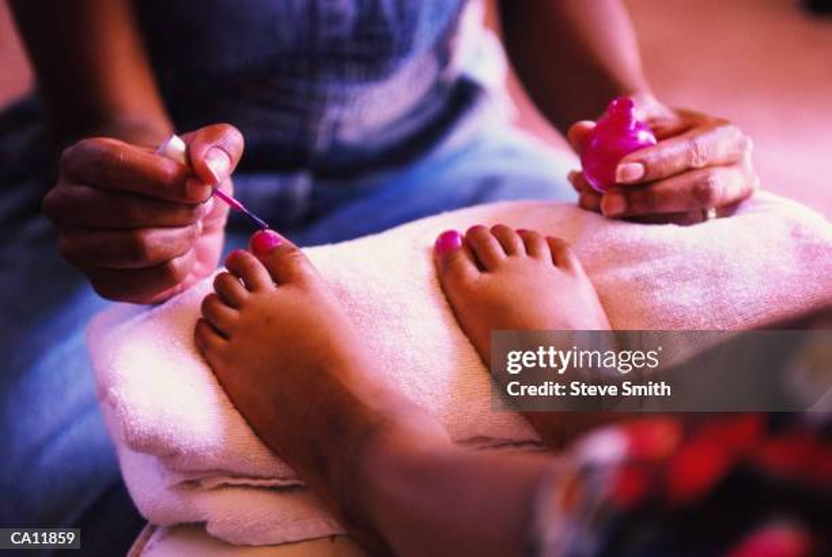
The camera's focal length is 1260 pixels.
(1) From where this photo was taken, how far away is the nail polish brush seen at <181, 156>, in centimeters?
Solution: The camera is 62.1cm from the nail polish brush seen at <181, 156>.
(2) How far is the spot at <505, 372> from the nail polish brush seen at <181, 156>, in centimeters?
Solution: Straight line: 19.3cm.
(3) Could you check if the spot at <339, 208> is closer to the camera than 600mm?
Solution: Nope.
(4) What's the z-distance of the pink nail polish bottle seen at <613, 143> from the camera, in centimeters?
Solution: Approximately 68.9cm.
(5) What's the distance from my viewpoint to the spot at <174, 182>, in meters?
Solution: It's 0.616m away.
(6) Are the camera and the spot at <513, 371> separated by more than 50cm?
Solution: Yep.
